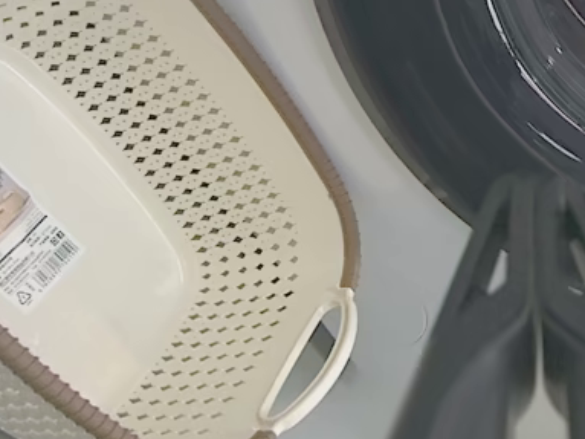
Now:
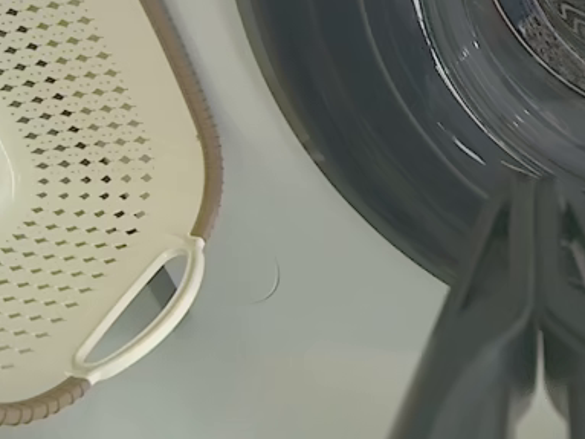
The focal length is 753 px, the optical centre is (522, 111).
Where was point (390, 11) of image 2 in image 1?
[471, 31]
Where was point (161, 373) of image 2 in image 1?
[339, 428]
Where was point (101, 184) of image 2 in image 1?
[255, 256]
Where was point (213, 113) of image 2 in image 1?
[339, 172]
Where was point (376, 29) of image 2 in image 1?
[469, 62]
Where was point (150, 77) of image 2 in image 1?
[278, 149]
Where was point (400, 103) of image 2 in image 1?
[506, 127]
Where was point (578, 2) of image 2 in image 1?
out of view
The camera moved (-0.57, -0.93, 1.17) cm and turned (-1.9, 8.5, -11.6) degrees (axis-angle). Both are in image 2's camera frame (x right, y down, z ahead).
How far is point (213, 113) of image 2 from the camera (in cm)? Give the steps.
Match in image 1: (339, 172)
Lens distortion: small
Corrected for the turn = (339, 172) rotated by (1.9, -8.5, 11.6) degrees = (210, 98)
Parallax in y = 98 − 113 = -15 px
Pixels from centre = 98 − 111 = -13 px
Depth = (focal length × move down − pixels from centre × move ahead) ÷ parallax = (753 × (-0.93) − (-13) × 1.17) ÷ (-15) = (-700.29 − (-15.21)) ÷ (-15) = -685.08 ÷ (-15) = 45.7 cm
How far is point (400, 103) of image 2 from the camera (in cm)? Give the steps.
Match in image 1: (506, 127)
Lens distortion: small
Corrected for the turn = (506, 127) rotated by (1.9, -8.5, 11.6) degrees = (393, 87)
Parallax in y = 87 − 103 = -16 px
Pixels from centre = 87 − 111 = -24 px
Depth = (focal length × move down − pixels from centre × move ahead) ÷ parallax = (753 × (-0.93) − (-24) × 1.17) ÷ (-16) = (-700.29 − (-28.08)) ÷ (-16) = -672.21 ÷ (-16) = 42.0 cm
